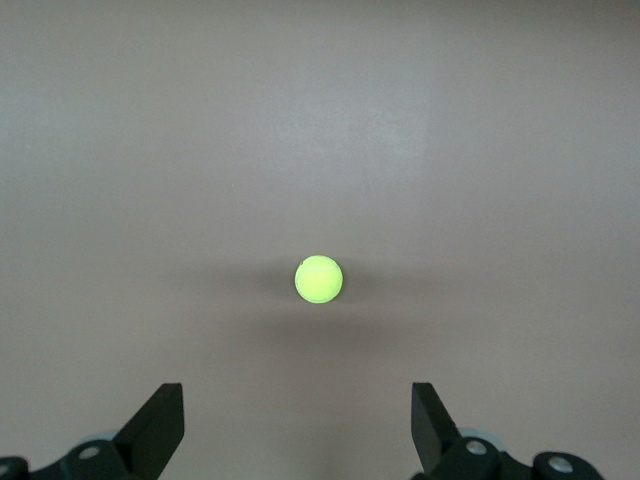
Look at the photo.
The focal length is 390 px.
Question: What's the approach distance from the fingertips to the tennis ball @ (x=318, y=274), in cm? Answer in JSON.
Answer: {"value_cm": 29.2}

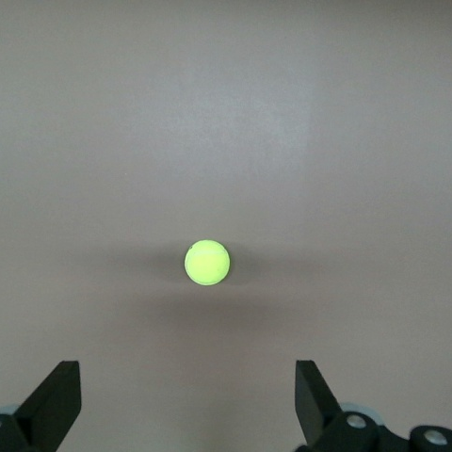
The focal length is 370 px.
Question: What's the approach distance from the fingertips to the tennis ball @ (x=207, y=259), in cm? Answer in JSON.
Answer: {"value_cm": 29.1}

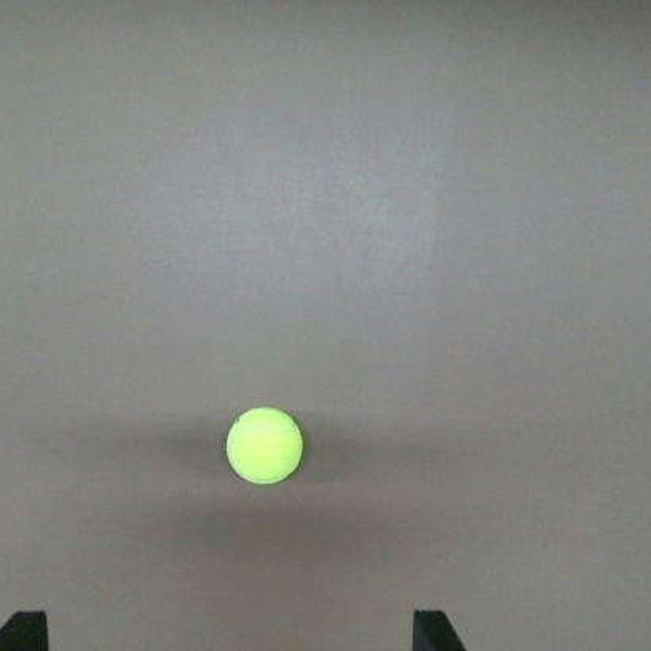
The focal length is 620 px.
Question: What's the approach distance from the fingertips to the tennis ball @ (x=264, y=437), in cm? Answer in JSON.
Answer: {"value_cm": 29.3}

